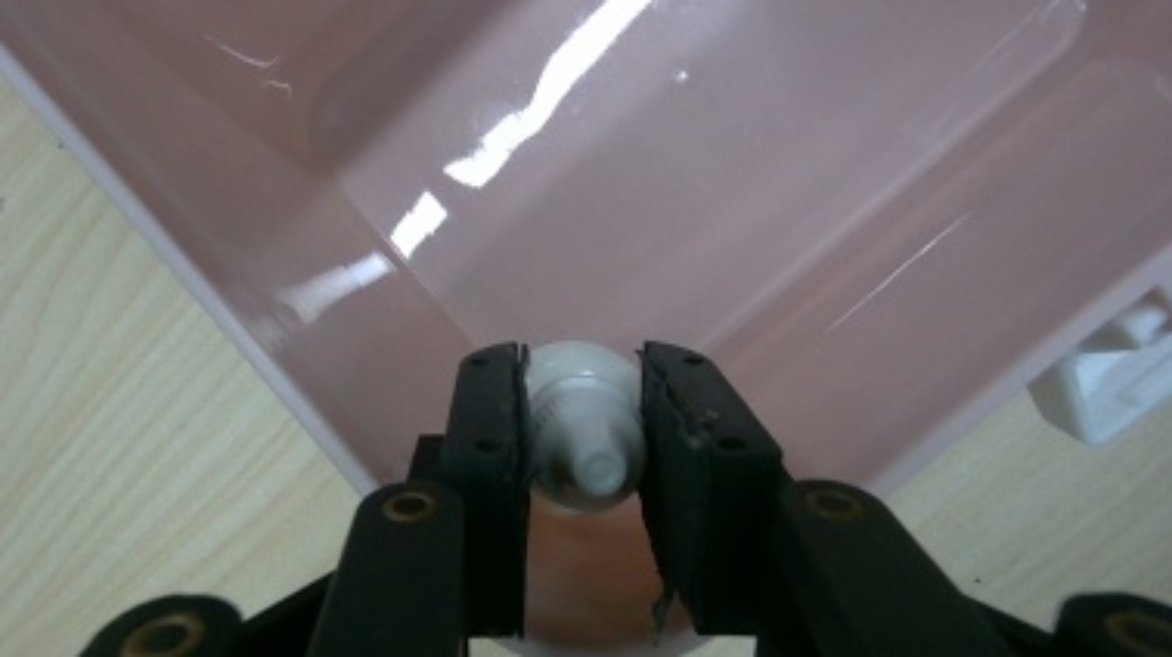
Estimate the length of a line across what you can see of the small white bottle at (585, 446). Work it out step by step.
Actual size ~ 2.5 cm
Edges: (581, 341), (589, 511)
Apparent size = sqrt((589 - 581)**2 + (511 - 341)**2) = 170 px
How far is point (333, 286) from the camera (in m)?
0.14
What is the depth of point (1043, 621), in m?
0.21
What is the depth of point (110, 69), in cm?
11.4
